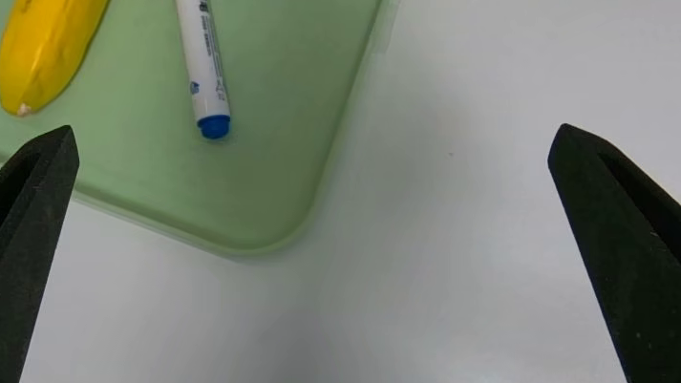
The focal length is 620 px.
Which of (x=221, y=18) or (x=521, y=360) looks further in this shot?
(x=221, y=18)

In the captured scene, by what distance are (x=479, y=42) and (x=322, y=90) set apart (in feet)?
0.243

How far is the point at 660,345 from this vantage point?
9.0cm

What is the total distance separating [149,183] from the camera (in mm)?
292

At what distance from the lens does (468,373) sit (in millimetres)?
268

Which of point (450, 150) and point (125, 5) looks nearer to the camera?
point (450, 150)

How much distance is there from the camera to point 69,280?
29.1 centimetres

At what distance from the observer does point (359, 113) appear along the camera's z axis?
28.9cm

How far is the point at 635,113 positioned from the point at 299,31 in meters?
0.151

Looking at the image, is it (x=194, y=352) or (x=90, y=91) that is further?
(x=90, y=91)

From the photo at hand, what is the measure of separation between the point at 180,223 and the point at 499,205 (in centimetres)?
14.4

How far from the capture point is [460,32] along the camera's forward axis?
0.954ft

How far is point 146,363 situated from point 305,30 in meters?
0.174

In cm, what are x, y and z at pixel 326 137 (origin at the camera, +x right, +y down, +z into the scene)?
(-0.7, -2.5, 28.8)

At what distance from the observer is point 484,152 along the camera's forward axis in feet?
0.923

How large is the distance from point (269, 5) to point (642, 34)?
0.166 metres

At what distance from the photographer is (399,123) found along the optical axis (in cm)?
28.7

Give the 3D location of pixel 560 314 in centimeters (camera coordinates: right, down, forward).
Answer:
(8.8, 5.0, 26.9)

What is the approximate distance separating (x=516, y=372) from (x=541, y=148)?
0.095 meters

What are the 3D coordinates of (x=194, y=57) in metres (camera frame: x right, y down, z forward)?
(-0.069, -0.063, 0.283)

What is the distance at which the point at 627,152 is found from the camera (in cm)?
27.6
